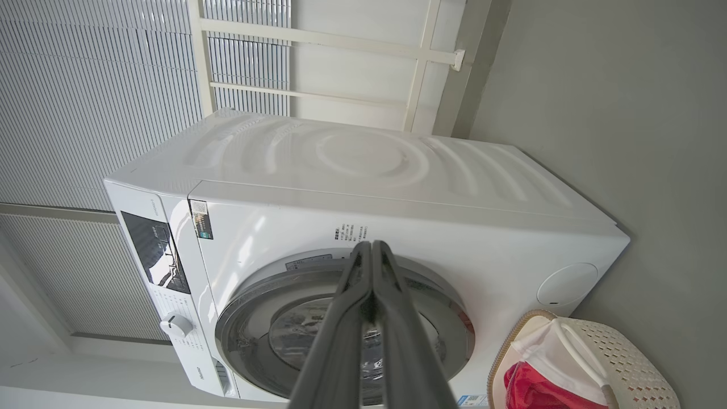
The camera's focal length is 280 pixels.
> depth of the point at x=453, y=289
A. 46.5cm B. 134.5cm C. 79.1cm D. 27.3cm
A. 46.5cm
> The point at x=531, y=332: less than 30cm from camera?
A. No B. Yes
A. No
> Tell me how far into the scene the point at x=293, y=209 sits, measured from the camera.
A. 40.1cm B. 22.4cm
A. 40.1cm
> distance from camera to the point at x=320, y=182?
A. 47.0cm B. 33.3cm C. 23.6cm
A. 47.0cm
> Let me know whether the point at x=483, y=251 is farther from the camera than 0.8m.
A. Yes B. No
B. No
